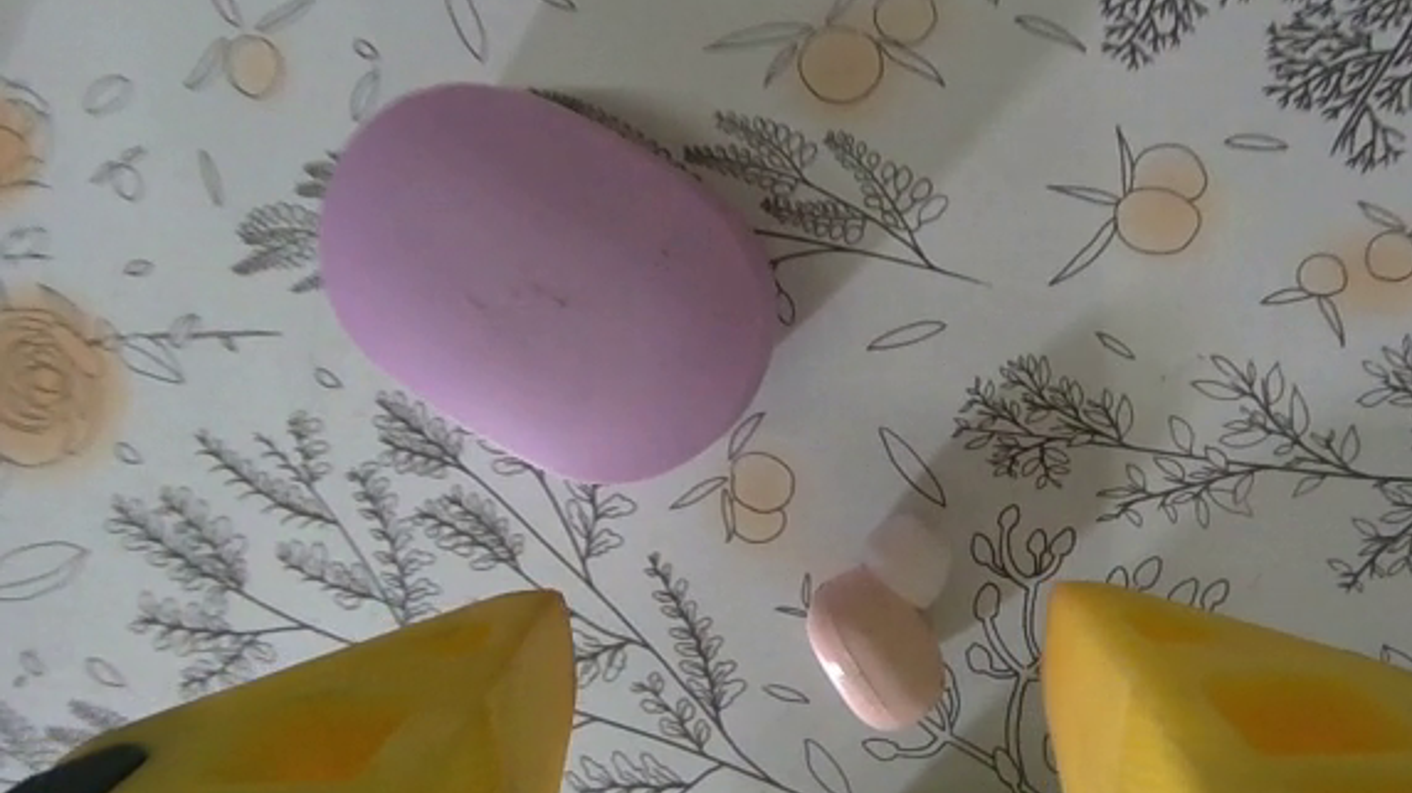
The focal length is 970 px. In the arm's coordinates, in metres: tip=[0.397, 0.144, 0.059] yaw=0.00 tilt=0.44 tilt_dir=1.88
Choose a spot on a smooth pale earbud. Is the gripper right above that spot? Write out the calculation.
Smooth pale earbud: at (870, 646)
Going straight down, the gripper lands at: (849, 508)
Error right in the image ≈ 0.004 m
Error up in the image ≈ -0.014 m
Image right, in the arm's axes = (cos(yaw), sin(yaw)) = (cos(0.00), sin(0.00)) = (1.000, 0.000)
Image up, in the arm's axes = (-sin(yaw), cos(yaw)) = (0.000, 1.000)
Move = error right × image right + error up × image up = 0.004 × (1.000, 0.000) + (-0.014) × (0.000, 1.000) = (0.004, -0.014) m
Goal = tip + move = (0.397, 0.144) + (0.004, -0.014) = (0.401, 0.130) m
Distance to move = √(0.004² + (-0.014)²) = 0.015 m
Lined up (within 0.02 m)? 0.015 < 0.02, so yes
